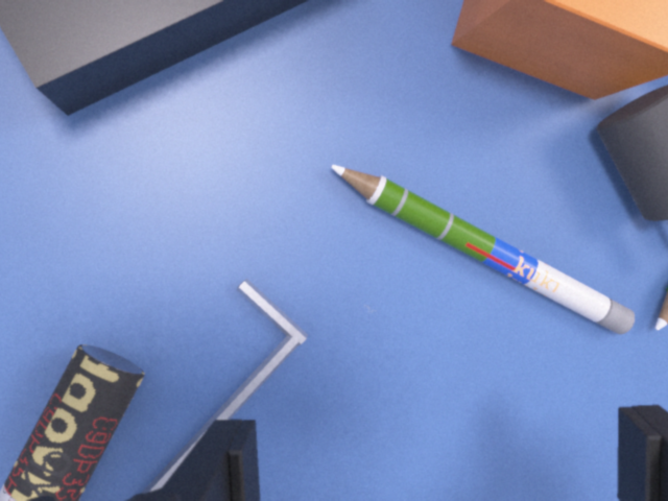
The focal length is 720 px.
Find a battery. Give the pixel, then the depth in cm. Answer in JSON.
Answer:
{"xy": [74, 427], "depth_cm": 17.9}

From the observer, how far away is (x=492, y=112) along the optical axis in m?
0.216

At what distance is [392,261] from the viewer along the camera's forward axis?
0.694 ft

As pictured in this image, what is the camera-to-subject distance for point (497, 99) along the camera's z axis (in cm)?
21.6

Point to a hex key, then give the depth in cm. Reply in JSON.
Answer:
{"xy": [253, 381], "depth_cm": 20.1}

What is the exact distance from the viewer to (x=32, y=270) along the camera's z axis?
19.4 cm

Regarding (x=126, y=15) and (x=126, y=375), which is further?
(x=126, y=375)

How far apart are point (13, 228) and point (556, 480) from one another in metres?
0.176

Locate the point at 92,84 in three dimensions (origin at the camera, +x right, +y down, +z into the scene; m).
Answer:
(-0.058, -0.040, 0.176)

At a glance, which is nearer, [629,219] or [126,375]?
[126,375]

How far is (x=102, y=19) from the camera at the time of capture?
6.25 inches

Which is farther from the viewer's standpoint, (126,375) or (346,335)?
(346,335)

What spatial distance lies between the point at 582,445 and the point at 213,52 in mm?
164

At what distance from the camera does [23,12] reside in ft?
0.512

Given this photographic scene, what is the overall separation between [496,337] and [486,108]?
7.0 cm

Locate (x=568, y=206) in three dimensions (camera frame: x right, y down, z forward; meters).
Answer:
(0.074, -0.014, 0.221)

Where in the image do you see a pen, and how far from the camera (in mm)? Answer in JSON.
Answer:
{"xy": [488, 249], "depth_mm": 208}

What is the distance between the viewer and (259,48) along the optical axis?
0.666 feet

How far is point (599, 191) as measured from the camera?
8.79 inches

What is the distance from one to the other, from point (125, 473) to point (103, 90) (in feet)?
0.337
